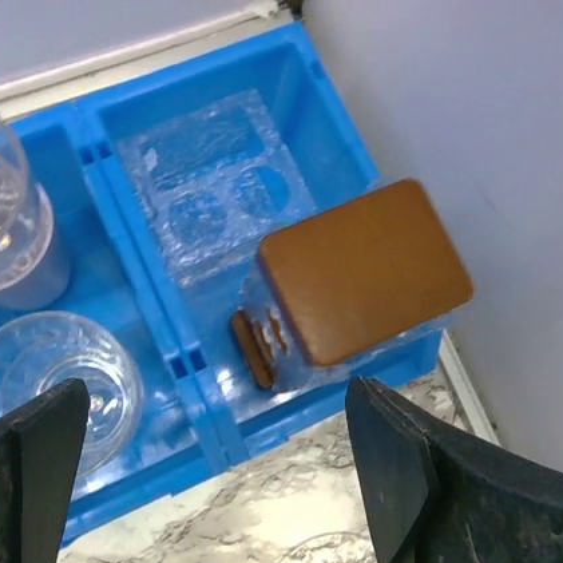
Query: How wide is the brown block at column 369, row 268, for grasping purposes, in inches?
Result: About 3 in
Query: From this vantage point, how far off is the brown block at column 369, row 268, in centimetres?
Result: About 22 cm
